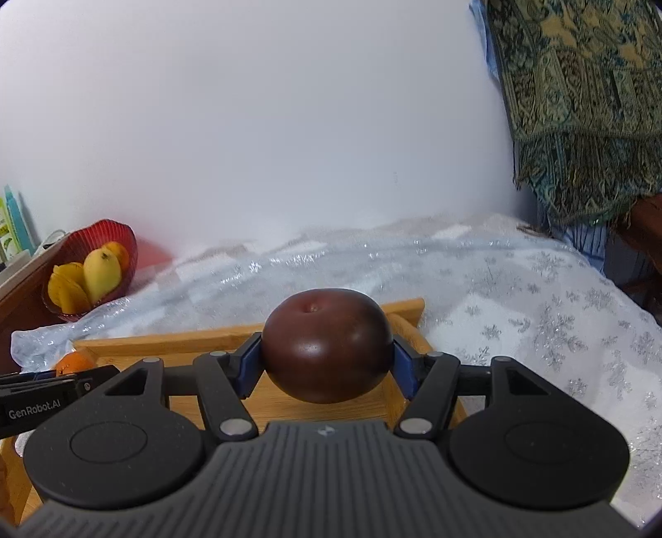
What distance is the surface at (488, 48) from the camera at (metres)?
About 0.379 m.

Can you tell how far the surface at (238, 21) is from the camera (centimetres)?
Estimated at 38.1 cm.

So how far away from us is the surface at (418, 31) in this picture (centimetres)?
About 39.3 cm.

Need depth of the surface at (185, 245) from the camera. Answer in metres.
About 0.574 m from the camera.

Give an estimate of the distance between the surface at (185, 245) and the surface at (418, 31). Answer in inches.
About 23.3 in.

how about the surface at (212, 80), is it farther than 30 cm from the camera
yep

